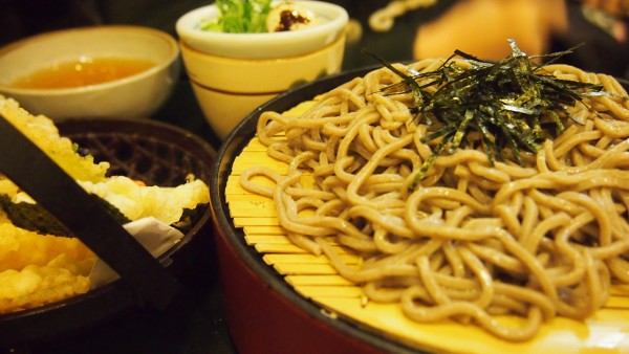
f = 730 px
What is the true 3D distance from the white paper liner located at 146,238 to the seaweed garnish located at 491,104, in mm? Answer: About 151 millimetres.
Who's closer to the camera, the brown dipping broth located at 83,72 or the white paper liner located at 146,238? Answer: That would be the white paper liner.
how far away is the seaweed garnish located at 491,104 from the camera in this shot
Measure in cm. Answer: It's about 29.7 centimetres away.
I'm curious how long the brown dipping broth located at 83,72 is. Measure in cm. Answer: I make the brown dipping broth located at 83,72 about 9.5 centimetres.
